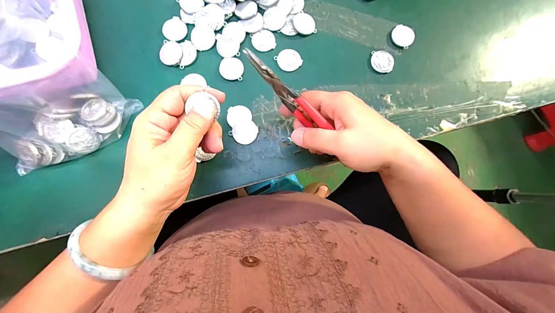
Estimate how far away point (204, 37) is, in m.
0.30
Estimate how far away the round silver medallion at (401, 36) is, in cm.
32.1
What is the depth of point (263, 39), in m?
0.31
